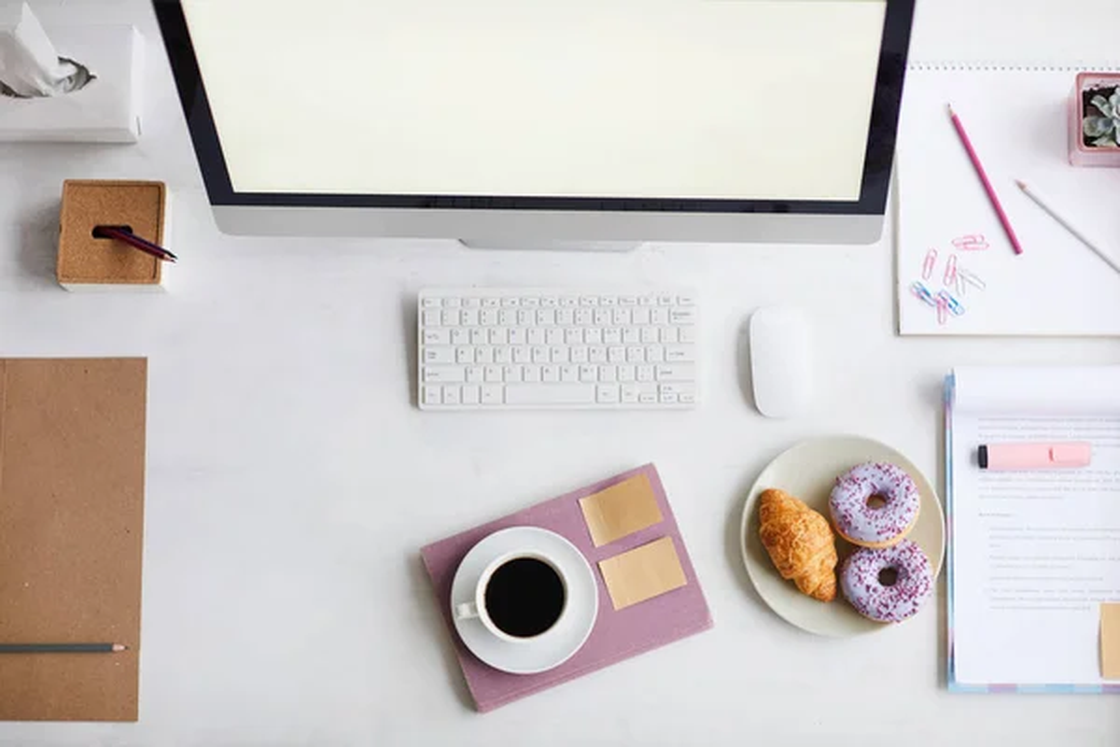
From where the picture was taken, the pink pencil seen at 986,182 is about 1.63 metres away.
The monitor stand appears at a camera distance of 1.60 metres.
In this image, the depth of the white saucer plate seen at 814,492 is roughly 1.59 metres.
